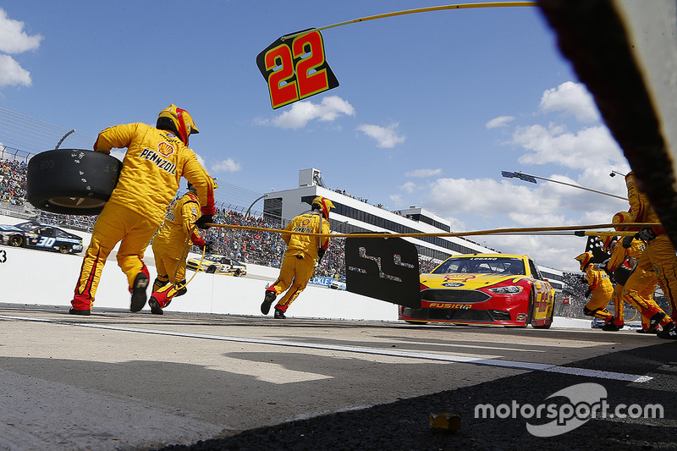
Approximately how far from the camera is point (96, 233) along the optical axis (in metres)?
4.86

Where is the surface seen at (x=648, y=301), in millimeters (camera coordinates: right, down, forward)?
(5152, 1265, 8273)

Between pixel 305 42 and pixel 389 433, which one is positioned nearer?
pixel 389 433

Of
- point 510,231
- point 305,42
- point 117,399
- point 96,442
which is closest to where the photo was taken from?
point 96,442

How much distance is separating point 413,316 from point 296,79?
444 cm

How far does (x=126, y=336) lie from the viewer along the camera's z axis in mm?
3223

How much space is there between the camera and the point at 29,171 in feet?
14.8

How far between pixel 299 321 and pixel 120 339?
4.97m

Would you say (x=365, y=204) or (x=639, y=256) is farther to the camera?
(x=365, y=204)

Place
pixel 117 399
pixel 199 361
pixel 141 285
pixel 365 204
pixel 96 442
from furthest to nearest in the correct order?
1. pixel 365 204
2. pixel 141 285
3. pixel 199 361
4. pixel 117 399
5. pixel 96 442

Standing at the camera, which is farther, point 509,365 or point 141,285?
point 141,285

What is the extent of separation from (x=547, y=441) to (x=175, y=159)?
15.9ft

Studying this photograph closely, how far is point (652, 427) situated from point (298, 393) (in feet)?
3.57

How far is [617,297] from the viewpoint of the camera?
36.2 feet

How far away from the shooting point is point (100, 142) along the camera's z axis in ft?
16.3

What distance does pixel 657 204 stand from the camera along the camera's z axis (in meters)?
0.55

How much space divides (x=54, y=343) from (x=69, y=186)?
6.89ft

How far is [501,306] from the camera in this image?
6.97 m

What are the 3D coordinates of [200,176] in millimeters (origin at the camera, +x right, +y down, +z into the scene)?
(-1508, -538, 5461)

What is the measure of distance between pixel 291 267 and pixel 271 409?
279 inches

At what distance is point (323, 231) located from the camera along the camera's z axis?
350 inches

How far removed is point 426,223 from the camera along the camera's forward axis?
7650 centimetres

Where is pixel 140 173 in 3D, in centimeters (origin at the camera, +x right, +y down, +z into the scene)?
(-198, -51, 496)
